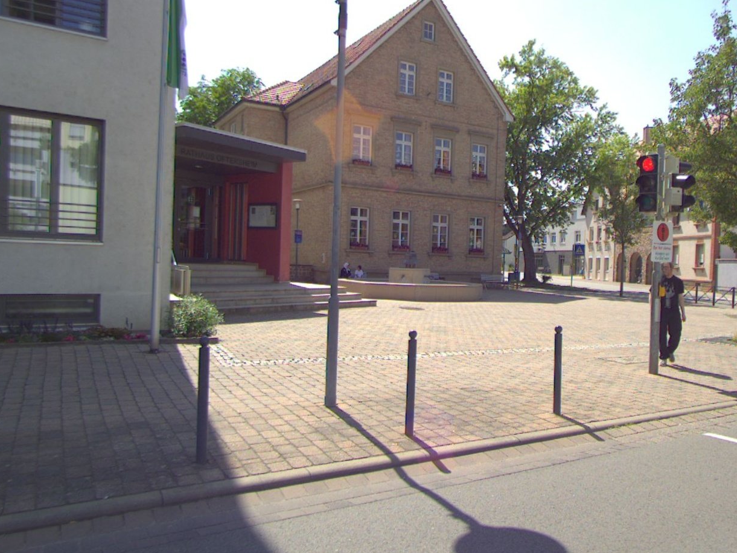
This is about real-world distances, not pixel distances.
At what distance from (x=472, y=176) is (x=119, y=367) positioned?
28726 mm

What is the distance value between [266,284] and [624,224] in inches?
935

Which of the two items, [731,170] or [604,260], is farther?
[604,260]

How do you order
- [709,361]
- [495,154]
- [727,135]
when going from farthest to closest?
[495,154] → [727,135] → [709,361]

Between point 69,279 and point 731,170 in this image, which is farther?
point 731,170

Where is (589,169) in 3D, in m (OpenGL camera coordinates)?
(13.90, 6.41, -36.26)

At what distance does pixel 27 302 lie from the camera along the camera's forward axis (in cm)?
1029

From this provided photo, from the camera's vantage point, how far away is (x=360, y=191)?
30.8m

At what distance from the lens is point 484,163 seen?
3430 centimetres

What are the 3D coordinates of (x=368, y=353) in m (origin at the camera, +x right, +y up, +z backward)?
(0.02, -1.13, -9.16)

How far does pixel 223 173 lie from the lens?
62.9 feet

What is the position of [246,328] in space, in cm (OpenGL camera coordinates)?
(-219, -90, -1101)

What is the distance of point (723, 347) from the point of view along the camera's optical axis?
11131 millimetres

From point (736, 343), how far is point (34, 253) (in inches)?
518

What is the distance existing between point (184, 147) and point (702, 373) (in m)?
13.0

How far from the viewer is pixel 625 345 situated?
11.1 m

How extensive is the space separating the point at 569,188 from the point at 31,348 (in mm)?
37752

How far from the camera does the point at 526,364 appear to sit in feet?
28.1

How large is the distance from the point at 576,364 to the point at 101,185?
8119 mm

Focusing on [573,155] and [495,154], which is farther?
[573,155]

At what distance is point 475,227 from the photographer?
1376 inches

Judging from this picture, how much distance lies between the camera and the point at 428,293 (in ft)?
72.9

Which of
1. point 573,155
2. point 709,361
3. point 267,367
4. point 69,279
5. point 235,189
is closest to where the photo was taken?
point 267,367
